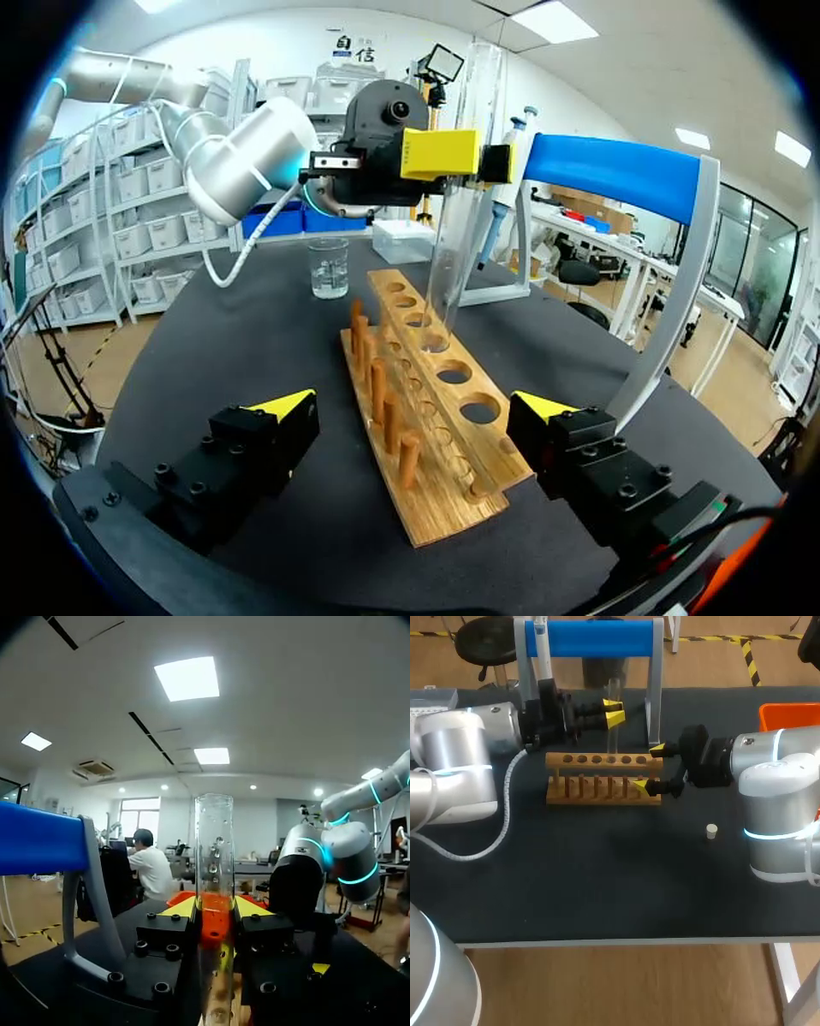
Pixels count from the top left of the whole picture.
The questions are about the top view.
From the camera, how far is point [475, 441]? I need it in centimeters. It's about 11.0 centimeters away.
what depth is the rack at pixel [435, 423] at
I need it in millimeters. Around 198 millimeters.
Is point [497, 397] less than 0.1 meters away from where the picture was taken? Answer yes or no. no
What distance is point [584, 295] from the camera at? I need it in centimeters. About 217.8 centimeters.
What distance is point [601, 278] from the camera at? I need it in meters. I'd say 2.953 meters.
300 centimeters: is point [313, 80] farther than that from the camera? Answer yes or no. no
